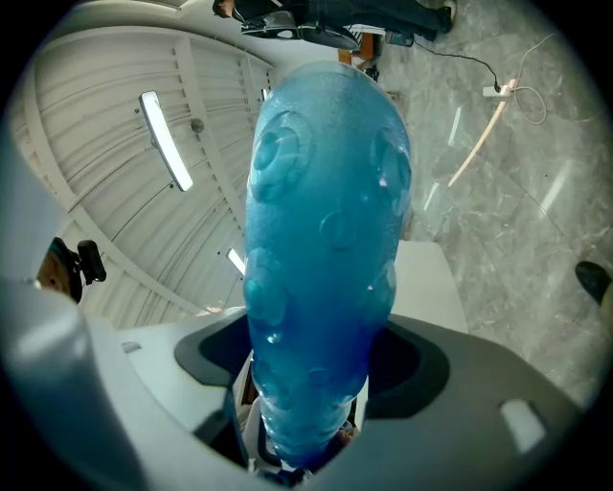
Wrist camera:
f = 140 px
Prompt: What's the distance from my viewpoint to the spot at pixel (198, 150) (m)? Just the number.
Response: 1.729

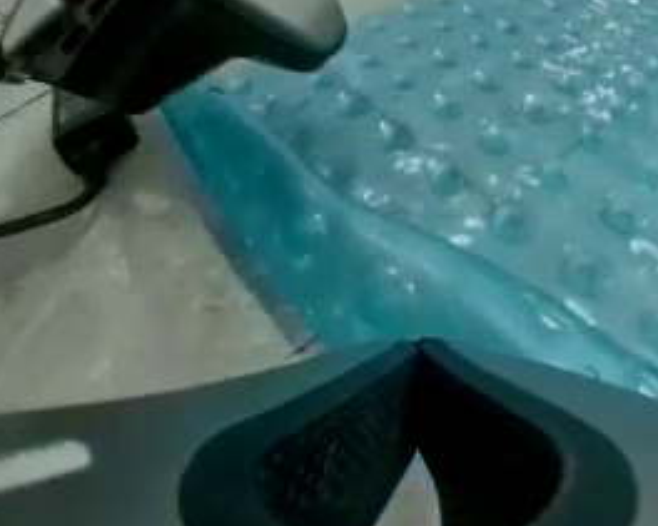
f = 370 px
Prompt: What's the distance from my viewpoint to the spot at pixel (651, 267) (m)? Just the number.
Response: 0.139

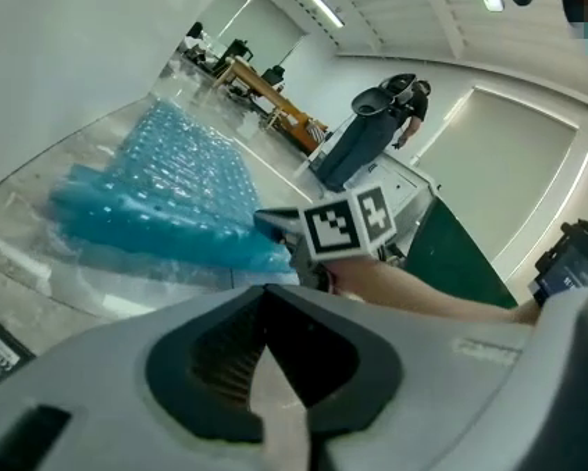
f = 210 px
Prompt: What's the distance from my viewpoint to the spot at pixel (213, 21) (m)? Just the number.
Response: 3.080

